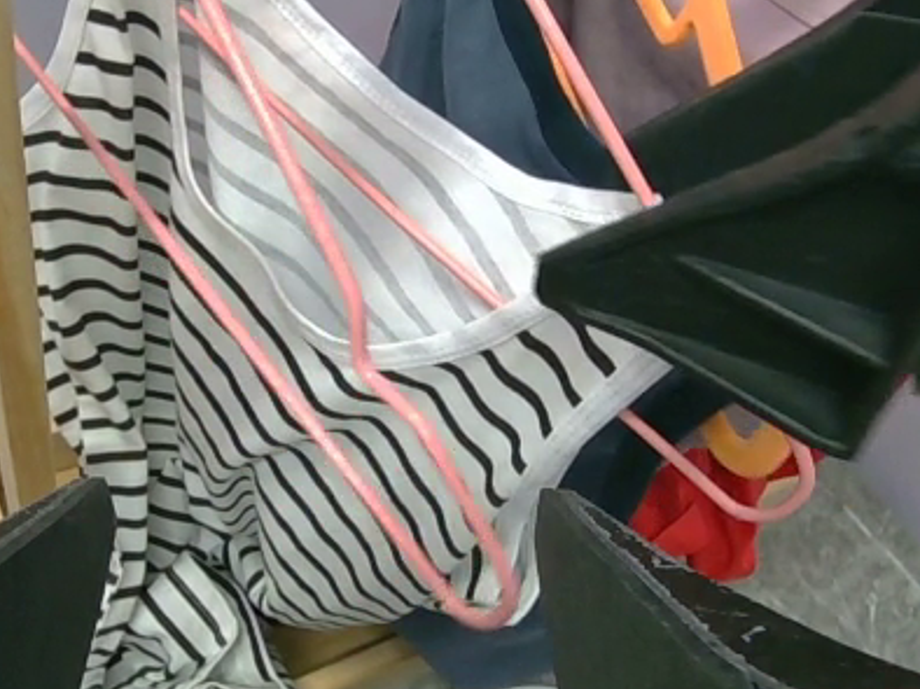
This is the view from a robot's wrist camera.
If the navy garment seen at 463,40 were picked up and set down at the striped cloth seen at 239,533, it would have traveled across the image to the left.
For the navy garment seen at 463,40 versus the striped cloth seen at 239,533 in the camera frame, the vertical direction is up.
